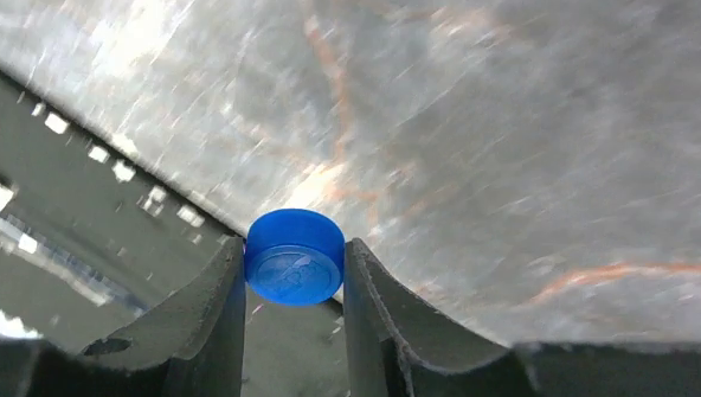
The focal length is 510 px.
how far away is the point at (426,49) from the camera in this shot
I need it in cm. 17.8 cm
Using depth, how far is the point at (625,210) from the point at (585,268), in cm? 2.8 cm
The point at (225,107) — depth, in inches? 7.5 in
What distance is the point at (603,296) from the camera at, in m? 0.218 m
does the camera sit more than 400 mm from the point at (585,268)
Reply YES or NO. NO
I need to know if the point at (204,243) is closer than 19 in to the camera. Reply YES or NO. YES
